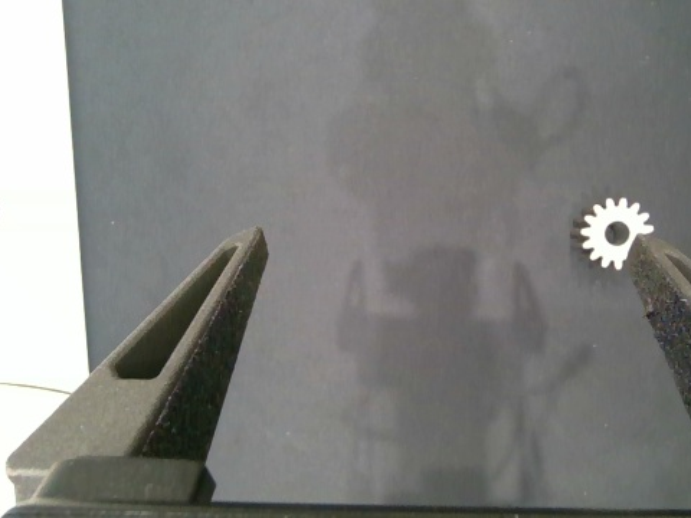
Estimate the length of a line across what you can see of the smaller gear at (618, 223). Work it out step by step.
Actual span ≈ 4.1 cm
Opposite edges: (590, 257), (636, 203)
Span in the image = √((636 - 590)² + (257 - 203)²) = 71 px
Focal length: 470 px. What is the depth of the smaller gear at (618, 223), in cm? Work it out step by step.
Depth = focal length · actual span / span in the image = 470 · 4.1 / 71 = 27.1 cm
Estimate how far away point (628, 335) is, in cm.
30.2
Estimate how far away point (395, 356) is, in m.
0.315
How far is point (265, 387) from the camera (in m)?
0.321
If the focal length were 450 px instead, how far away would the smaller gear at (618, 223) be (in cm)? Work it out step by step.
Depth = focal length · actual span / span in the image = 450 · 4.1 / 71 = 26.0 cm
